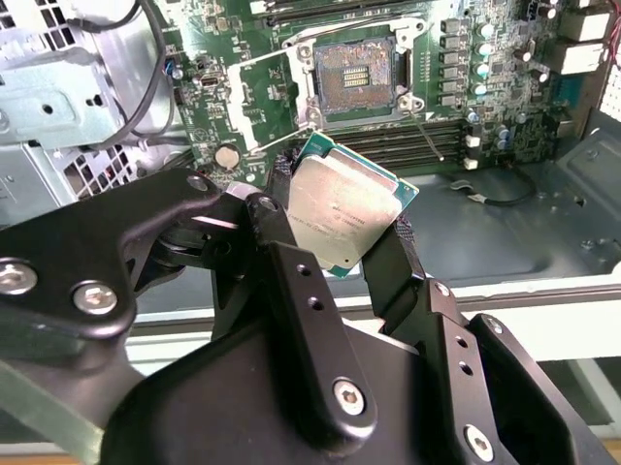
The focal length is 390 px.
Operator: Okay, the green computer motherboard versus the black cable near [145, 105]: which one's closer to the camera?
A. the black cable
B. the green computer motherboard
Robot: A.
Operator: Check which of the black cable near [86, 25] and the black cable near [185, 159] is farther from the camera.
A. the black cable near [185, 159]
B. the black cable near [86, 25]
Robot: A.
